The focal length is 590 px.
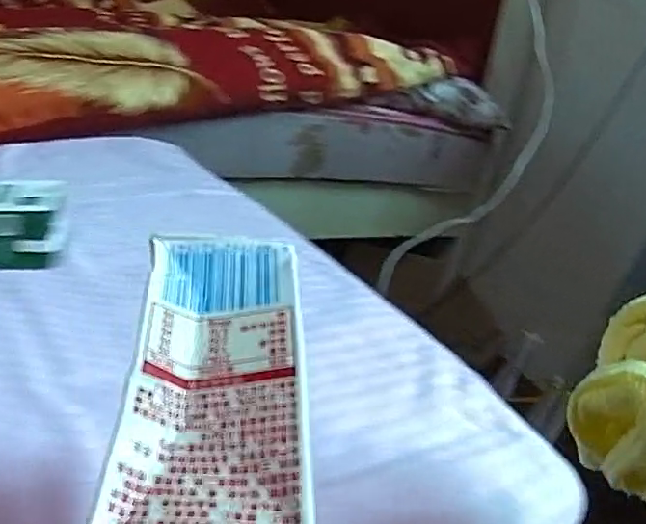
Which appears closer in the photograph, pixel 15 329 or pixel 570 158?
pixel 15 329

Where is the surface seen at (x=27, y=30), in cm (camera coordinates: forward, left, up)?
(62.6, 32.9, 30.9)

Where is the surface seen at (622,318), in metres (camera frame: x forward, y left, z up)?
(0.186, -0.104, -0.012)

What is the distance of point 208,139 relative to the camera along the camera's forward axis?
2.301ft

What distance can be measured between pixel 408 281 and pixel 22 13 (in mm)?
849

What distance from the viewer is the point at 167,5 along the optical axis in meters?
1.287

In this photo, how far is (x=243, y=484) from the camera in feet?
0.289

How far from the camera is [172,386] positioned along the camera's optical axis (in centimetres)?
10.5

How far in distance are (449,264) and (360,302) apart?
86.9 cm

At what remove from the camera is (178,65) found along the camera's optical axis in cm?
65.0

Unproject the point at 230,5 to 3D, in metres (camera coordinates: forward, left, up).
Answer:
(1.388, 0.186, 0.661)

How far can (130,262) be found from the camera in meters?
0.327

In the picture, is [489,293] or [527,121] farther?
[489,293]

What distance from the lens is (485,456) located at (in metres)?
0.242

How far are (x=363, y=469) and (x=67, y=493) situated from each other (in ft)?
0.362

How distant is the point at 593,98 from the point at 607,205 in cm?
18.9

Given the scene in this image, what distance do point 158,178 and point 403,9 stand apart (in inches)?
35.99

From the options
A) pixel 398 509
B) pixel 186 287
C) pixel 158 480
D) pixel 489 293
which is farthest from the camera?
pixel 489 293

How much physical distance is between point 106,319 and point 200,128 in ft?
1.508

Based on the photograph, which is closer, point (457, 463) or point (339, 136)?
point (457, 463)

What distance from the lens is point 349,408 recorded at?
247 millimetres

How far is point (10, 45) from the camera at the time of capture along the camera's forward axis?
565 mm

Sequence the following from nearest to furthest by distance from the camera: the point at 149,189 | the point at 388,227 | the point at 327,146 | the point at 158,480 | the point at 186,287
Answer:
the point at 158,480 < the point at 186,287 < the point at 149,189 < the point at 327,146 < the point at 388,227
